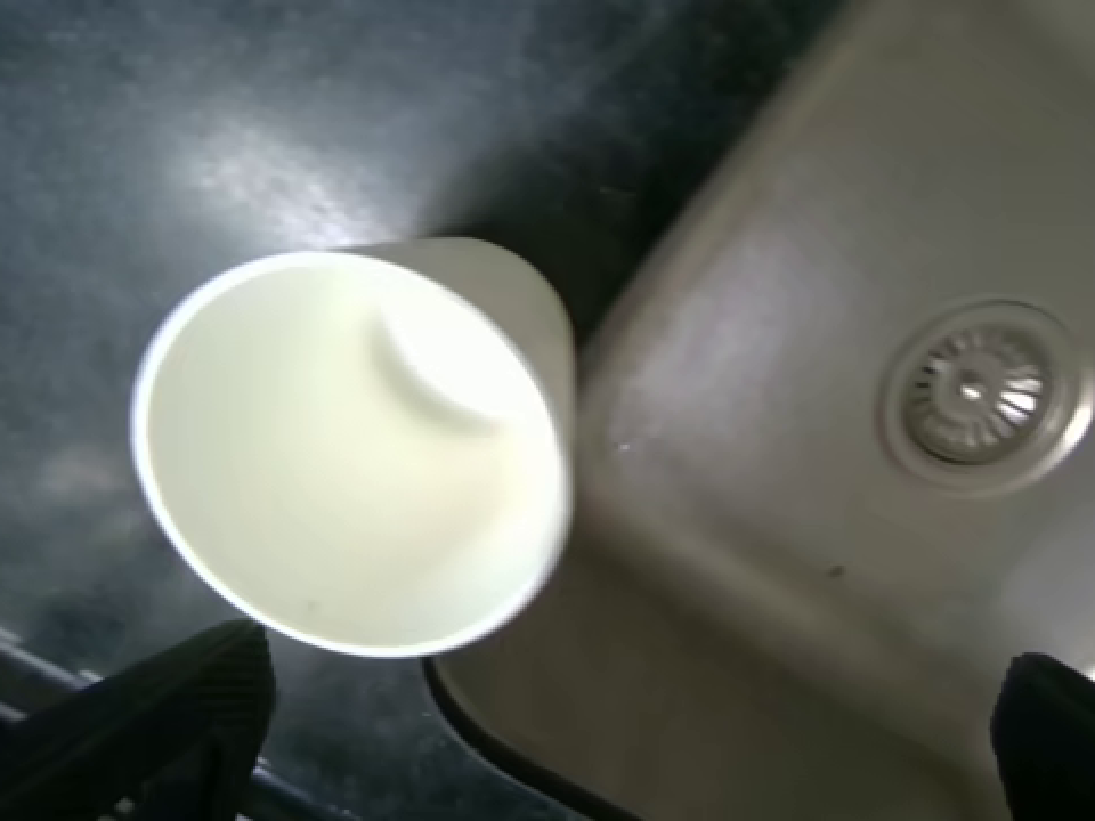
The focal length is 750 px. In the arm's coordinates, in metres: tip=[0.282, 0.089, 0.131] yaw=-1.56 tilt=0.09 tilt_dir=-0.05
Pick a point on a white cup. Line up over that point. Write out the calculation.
White cup: pixel (354, 384)
Where the gripper would land: (638, 373)
Offset right in the picture ≈ -0.069 m
Offset up in the picture ≈ 0.005 m
Picture right, in the arm's axes = (cos(yaw), sin(yaw)) = (cos(-1.56), sin(-1.56)) = (0.011, -1.000)
Picture up, in the arm's axes = (-sin(yaw), cos(yaw)) = (1.000, 0.011)
Move = offset right × picture right + offset up × picture up = -0.069 × (0.011, -1.000) + 0.005 × (1.000, 0.011) = (0.004, 0.069) m
Goal = tip + move = (0.282, 0.089) + (0.004, 0.069) = (0.286, 0.158) m
Distance to move = √(0.004² + 0.069²) = 0.069 m
Already lined up (within 0.02 m)? 0.069 ≥ 0.02, so no
